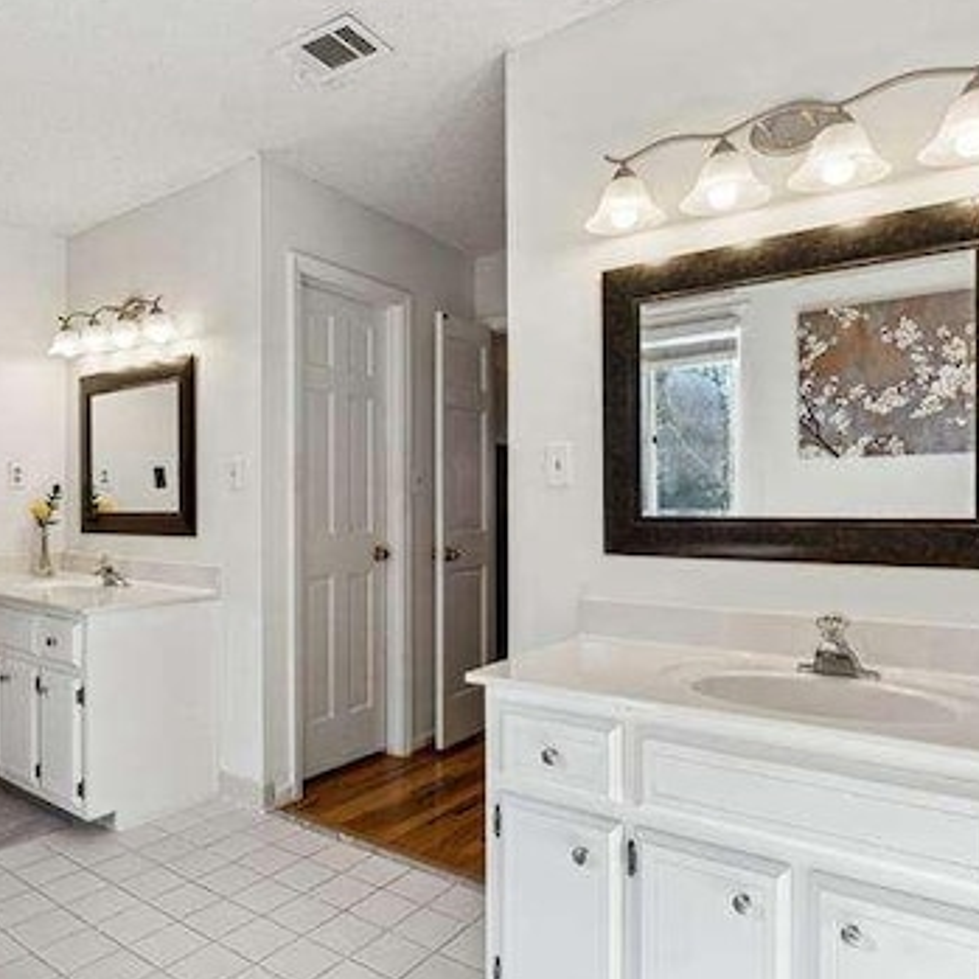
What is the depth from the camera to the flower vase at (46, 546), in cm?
358.9
